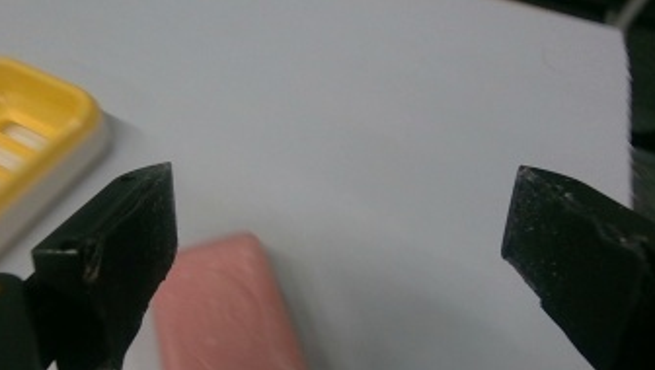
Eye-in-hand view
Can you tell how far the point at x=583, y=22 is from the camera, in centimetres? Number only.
37.9
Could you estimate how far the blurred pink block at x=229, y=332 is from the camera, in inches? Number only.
6.5
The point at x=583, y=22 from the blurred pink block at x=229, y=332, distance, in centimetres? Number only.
39.2
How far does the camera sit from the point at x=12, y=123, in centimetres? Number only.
23.7
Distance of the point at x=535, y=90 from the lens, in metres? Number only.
0.319
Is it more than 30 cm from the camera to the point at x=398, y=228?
no
